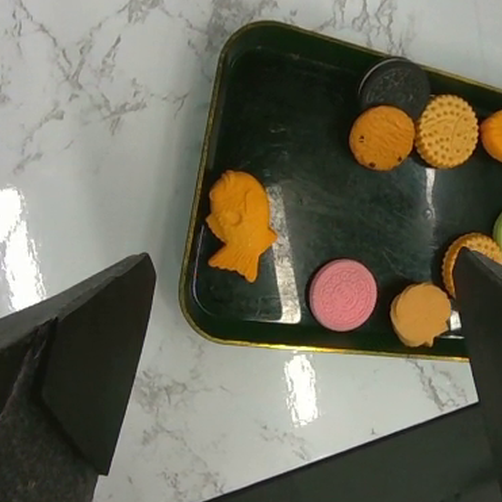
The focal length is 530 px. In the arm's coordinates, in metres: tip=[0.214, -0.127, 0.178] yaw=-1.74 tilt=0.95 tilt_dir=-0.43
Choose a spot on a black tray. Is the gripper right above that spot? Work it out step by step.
Black tray: pixel (299, 198)
Going straight down, the gripper lands at: (204, 238)
Error right in the image ≈ 0.058 m
Error up in the image ≈ 0.023 m
Image right, in the arm's axes = (cos(yaw), sin(yaw)) = (cos(-1.74), sin(-1.74)) = (-0.168, -0.986)
Image up, in the arm's axes = (-sin(yaw), cos(yaw)) = (0.986, -0.168)
Move = error right × image right + error up × image up = 0.058 × (-0.168, -0.986) + 0.023 × (0.986, -0.168) = (0.013, -0.061) m
Target = tip + move = (0.214, -0.127) + (0.013, -0.061) = (0.227, -0.188) m
Length of the move = √(0.013² + (-0.061)²) = 0.062 m
Lined up (within 0.02 m)? 0.062 ≥ 0.02, so no
